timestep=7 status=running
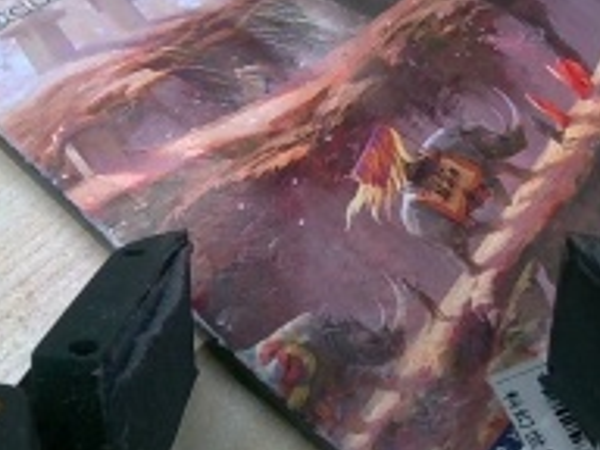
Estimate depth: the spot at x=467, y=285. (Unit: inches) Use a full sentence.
The spot at x=467, y=285 lies at roughly 4.5 in from the camera.
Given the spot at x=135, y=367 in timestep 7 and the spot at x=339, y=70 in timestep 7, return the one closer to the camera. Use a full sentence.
Of the spot at x=135, y=367 in timestep 7 and the spot at x=339, y=70 in timestep 7, the camera is closer to the spot at x=135, y=367 in timestep 7.
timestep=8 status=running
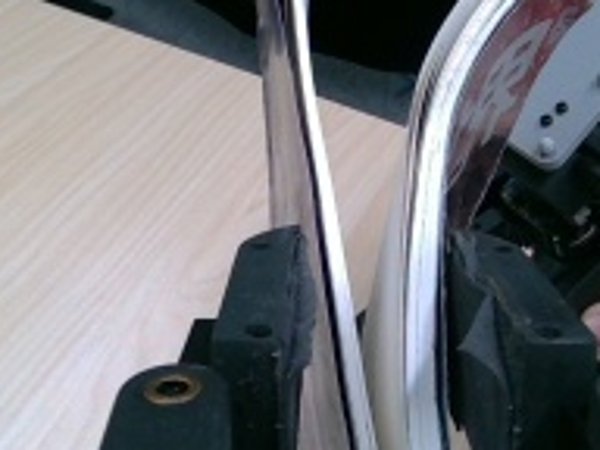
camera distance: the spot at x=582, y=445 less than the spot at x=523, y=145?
yes
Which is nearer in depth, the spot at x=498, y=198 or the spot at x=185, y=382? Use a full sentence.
Comparing how far the spot at x=498, y=198 and the spot at x=185, y=382 are from the camera, the nearer is the spot at x=185, y=382.
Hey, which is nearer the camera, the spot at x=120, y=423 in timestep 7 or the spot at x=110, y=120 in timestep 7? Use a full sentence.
Between the spot at x=120, y=423 in timestep 7 and the spot at x=110, y=120 in timestep 7, the one closer to the camera is the spot at x=120, y=423 in timestep 7.
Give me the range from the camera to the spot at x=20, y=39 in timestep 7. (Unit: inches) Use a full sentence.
Seen from the camera, the spot at x=20, y=39 in timestep 7 lies at a depth of 5.4 in.
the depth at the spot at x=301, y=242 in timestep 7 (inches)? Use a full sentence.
The estimated depth of the spot at x=301, y=242 in timestep 7 from the camera is 4.6 in.
